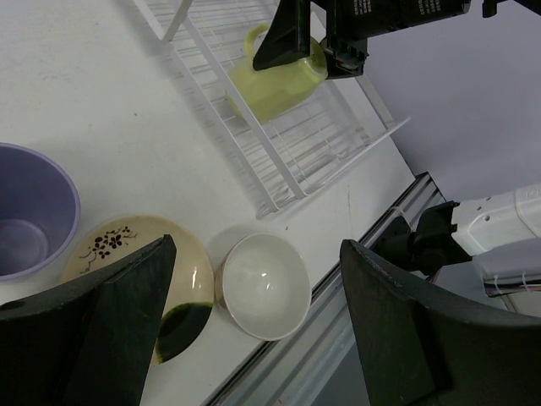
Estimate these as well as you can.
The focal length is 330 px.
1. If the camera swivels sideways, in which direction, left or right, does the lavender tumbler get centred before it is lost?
left
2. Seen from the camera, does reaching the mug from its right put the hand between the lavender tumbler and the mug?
no
